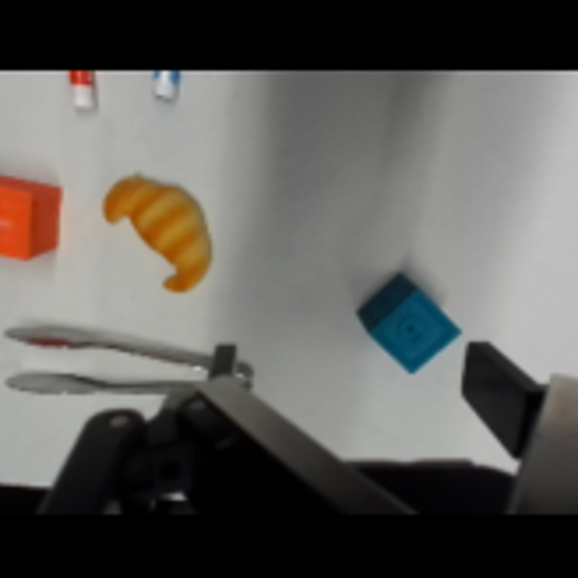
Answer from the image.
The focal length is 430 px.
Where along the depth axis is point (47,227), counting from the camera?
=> Maybe 13.9 inches.
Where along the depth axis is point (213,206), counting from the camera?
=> Maybe 14.7 inches.
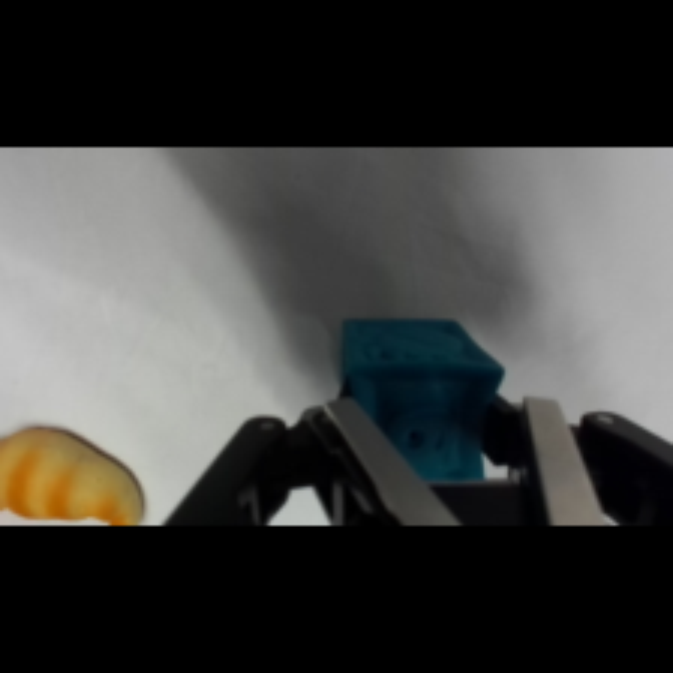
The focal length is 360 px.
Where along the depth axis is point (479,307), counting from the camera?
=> Maybe 7.4 inches.
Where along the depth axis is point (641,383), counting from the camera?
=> Maybe 7.8 inches.
